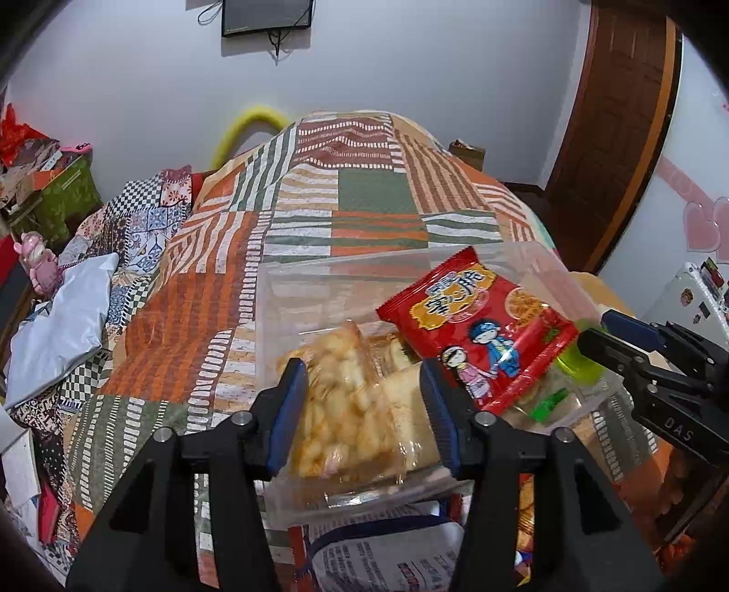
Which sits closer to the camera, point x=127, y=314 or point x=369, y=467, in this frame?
point x=369, y=467

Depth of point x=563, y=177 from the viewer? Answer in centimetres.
roughly 163.0 centimetres

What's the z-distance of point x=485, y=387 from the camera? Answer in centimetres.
roughly 13.3 centimetres

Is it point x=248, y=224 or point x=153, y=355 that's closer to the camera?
point x=153, y=355

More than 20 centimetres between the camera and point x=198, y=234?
yep

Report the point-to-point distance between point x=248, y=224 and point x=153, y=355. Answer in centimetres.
roughly 19.7 centimetres

